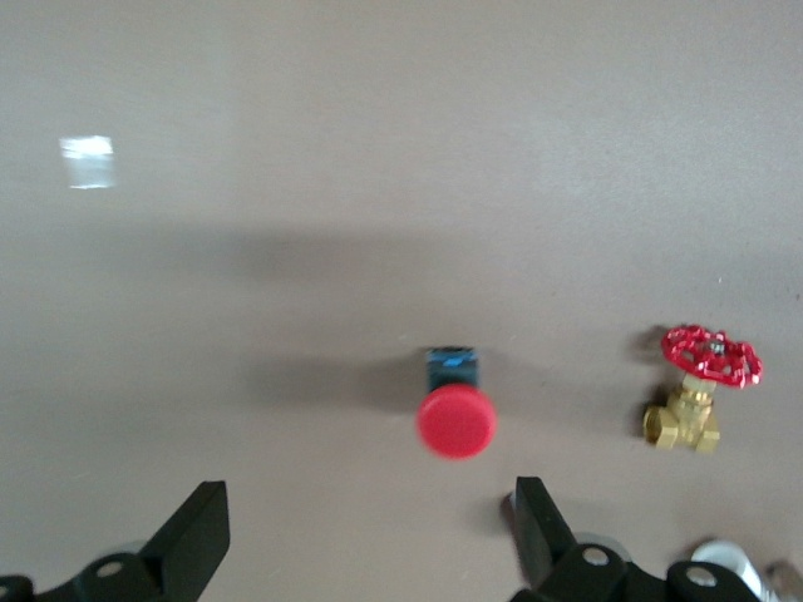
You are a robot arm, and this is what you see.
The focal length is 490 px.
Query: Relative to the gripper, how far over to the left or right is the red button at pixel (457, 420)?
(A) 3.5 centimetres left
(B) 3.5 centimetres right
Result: (B) 3.5 centimetres right
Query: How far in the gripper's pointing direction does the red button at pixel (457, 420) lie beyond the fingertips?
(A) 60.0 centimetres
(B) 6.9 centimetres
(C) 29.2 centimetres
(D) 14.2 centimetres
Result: (B) 6.9 centimetres
